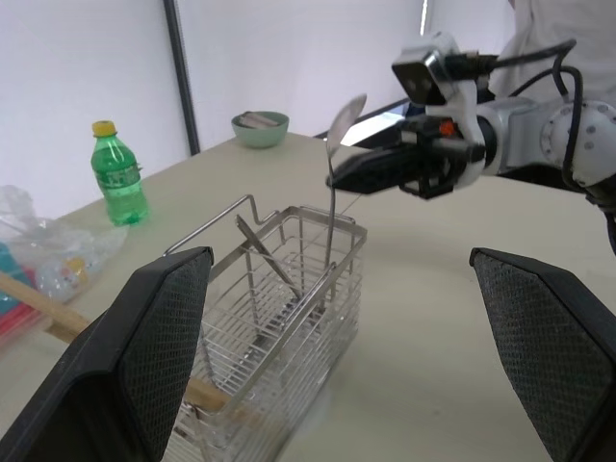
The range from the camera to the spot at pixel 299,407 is 13 in.
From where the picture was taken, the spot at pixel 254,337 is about 15 in away.
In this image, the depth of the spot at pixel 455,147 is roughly 11 in.
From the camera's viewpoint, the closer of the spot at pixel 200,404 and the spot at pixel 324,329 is the spot at pixel 200,404.
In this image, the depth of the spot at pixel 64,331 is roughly 8 in.
